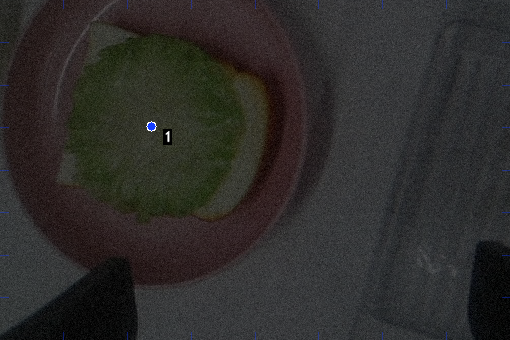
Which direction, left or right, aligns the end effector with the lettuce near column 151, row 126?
left
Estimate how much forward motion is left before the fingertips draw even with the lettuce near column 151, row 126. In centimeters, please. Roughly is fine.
approx. 20 cm
